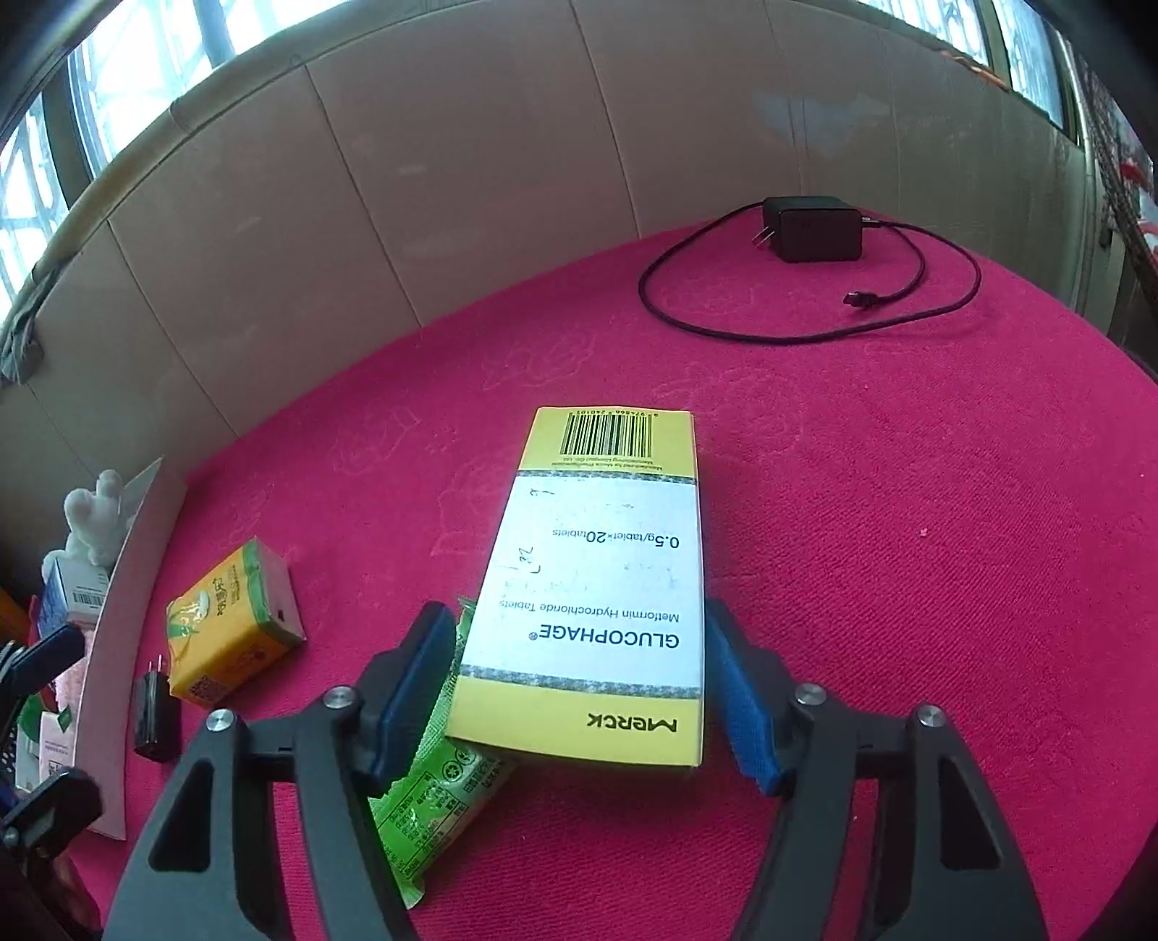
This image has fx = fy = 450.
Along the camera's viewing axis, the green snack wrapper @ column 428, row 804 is 9 cm out.
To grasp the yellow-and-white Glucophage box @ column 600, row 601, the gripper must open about 6 cm.
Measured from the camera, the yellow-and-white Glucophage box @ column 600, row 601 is 11 cm away.
